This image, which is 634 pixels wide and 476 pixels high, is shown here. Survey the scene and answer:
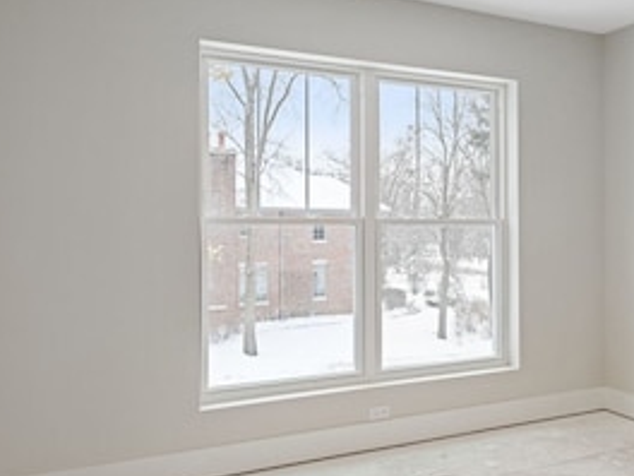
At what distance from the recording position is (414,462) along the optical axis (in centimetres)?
397

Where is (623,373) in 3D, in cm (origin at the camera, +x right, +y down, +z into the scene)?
(211, 94, 467)

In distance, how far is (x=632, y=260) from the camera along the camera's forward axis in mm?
4577

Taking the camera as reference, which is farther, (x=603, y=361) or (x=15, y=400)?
(x=603, y=361)

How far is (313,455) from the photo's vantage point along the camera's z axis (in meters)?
4.12

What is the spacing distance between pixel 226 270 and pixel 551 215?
2173mm

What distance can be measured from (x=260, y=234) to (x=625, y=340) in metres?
2.56

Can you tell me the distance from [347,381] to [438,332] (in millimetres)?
707

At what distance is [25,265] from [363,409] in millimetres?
1904

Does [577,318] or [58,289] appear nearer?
[58,289]

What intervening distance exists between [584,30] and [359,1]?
66.7 inches

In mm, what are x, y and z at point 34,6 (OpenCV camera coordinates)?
(-1249, -1071, 3665)

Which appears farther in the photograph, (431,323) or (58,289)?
(431,323)

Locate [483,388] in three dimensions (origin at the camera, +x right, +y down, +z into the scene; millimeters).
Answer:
(1088, 971, 4544)

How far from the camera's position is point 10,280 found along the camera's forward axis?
3.64 meters

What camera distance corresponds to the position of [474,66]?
4507 millimetres

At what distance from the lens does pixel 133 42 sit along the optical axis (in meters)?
3.82

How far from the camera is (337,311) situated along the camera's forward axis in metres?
4.34

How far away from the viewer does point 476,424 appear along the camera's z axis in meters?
4.49

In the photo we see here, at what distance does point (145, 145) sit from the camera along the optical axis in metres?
3.85

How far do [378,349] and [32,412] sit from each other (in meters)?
1.79
